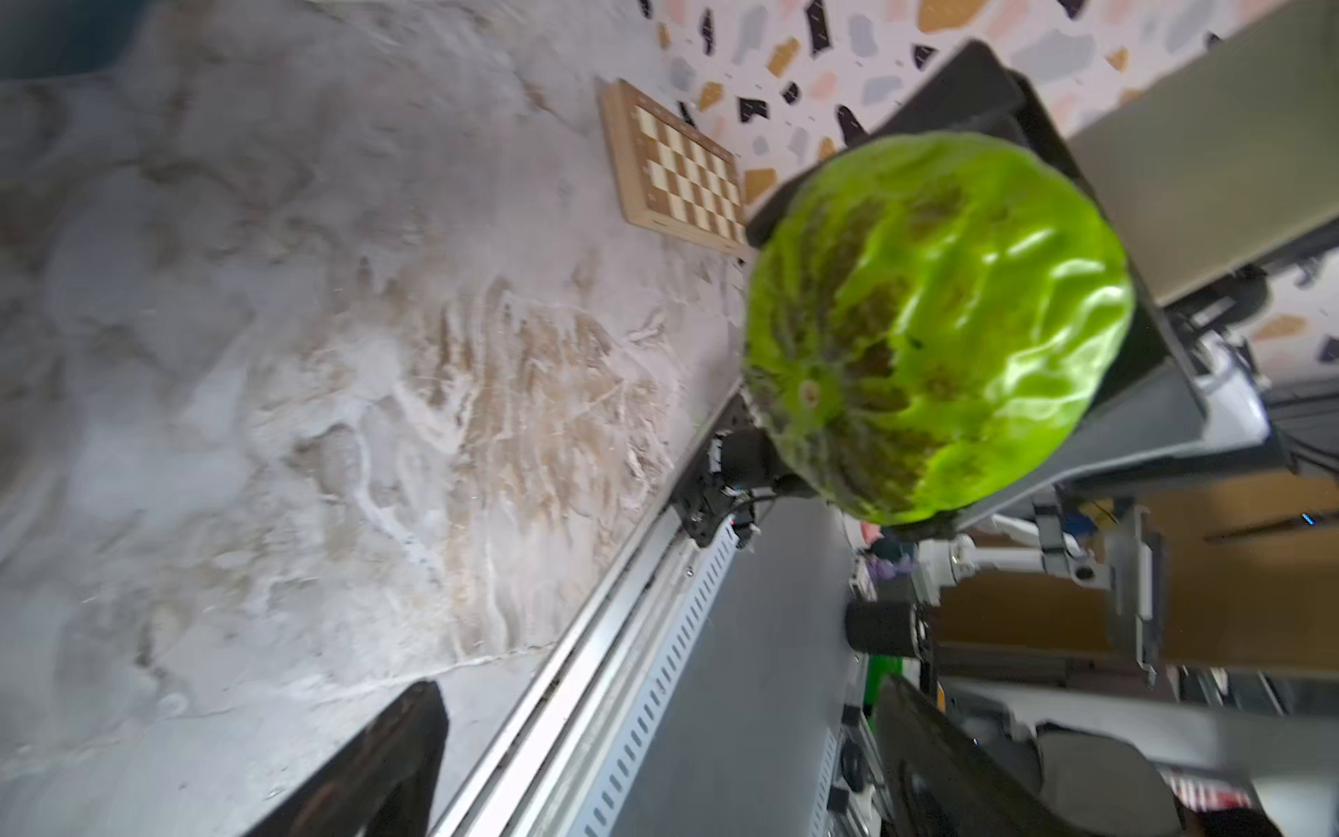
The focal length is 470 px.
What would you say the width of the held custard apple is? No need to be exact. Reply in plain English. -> Side to side, the width of the held custard apple is about 61 mm.
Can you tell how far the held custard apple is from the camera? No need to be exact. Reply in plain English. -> In camera coordinates, the held custard apple has a depth of 74 mm.
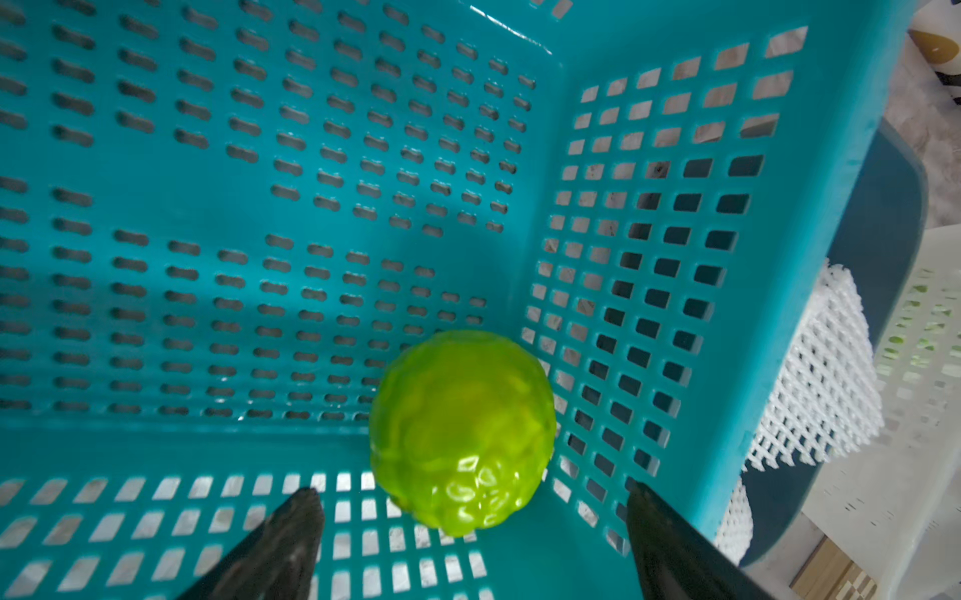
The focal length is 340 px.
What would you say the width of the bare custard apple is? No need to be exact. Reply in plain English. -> Side to side, the width of the bare custard apple is about 66 mm.
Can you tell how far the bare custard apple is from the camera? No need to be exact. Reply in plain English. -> In camera coordinates, the bare custard apple has a depth of 108 mm.
